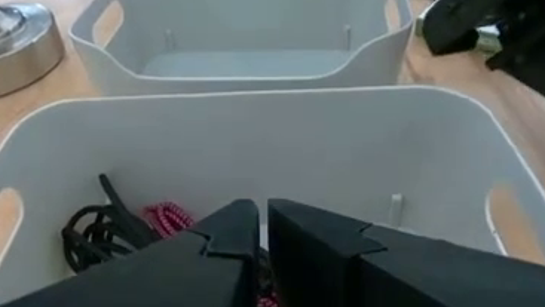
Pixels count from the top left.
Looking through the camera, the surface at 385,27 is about 13.4 in away.
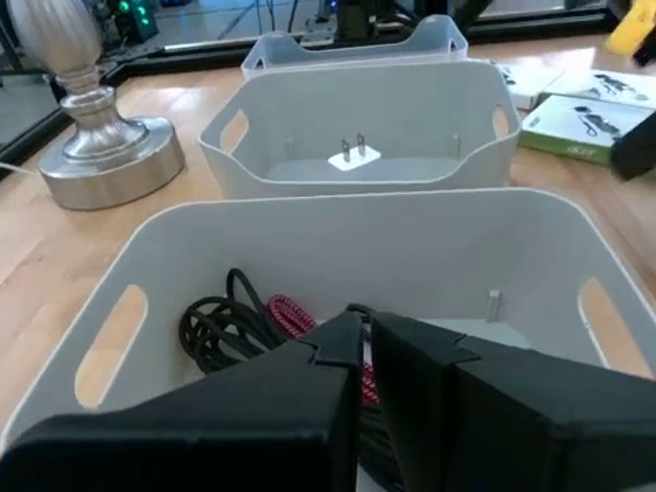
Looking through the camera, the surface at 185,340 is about 8.4 in away.
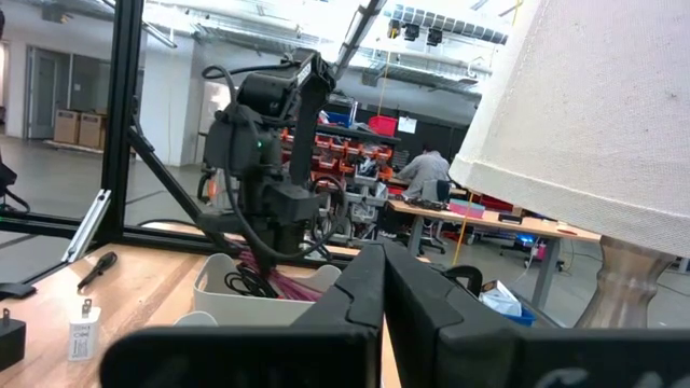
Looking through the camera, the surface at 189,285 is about 22.9 in away.
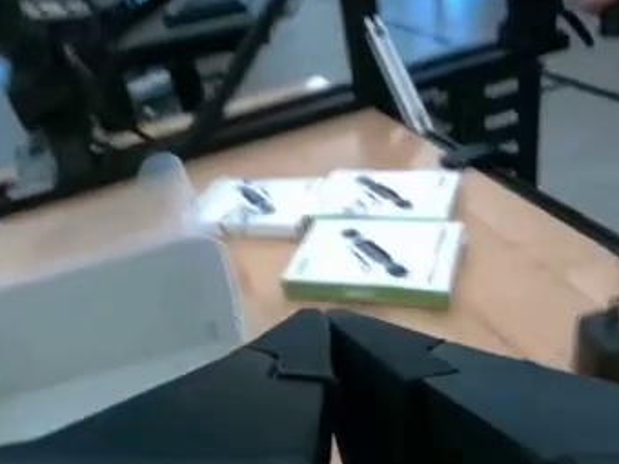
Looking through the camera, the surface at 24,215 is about 24.2 in away.
